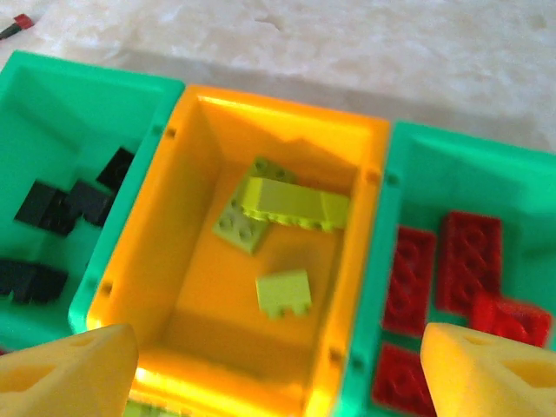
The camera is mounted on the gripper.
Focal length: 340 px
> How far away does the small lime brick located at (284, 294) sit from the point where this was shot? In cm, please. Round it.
20 cm
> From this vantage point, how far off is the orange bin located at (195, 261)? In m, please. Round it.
0.24 m
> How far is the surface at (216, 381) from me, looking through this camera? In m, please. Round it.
0.19 m
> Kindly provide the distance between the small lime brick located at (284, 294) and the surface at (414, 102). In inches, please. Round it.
7 in
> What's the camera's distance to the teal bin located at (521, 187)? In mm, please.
191 mm
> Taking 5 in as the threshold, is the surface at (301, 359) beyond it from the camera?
Yes
